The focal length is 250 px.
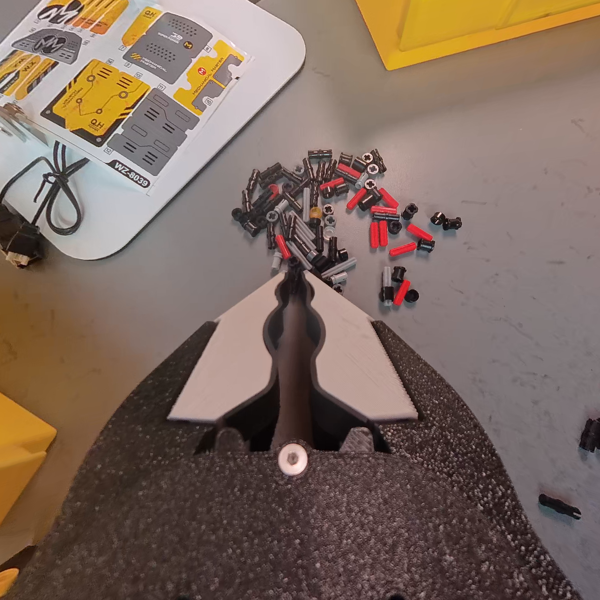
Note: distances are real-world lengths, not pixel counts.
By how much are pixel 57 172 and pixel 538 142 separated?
0.311 metres

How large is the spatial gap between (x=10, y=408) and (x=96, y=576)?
0.521 feet

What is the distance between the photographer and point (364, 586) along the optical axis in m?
0.038

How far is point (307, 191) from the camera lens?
0.529ft

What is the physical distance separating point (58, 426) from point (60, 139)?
17.5cm

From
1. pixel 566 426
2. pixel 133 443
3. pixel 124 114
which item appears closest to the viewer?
pixel 133 443

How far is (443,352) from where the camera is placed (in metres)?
0.144

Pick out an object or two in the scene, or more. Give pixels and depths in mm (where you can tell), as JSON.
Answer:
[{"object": "yellow bin", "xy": [471, 29], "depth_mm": 151}, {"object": "white board", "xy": [194, 162], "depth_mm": 168}, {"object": "black peg", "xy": [294, 271]}, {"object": "printed sheet", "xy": [123, 94], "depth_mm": 168}, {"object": "grey table", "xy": [487, 292], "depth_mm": 150}, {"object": "tied black cable", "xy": [57, 198]}]

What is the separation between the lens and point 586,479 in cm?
12.9

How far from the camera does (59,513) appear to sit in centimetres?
13.0

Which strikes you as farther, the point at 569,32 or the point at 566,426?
the point at 569,32

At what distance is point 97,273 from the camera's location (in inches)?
6.25

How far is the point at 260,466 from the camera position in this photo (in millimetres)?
51

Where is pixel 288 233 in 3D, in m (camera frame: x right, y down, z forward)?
(-0.007, -0.040, 0.151)

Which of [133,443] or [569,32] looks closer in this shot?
[133,443]

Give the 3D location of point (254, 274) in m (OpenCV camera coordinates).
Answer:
(-0.028, -0.016, 0.156)

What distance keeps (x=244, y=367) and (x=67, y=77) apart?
24.4 cm

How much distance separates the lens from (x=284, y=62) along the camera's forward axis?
0.600 feet
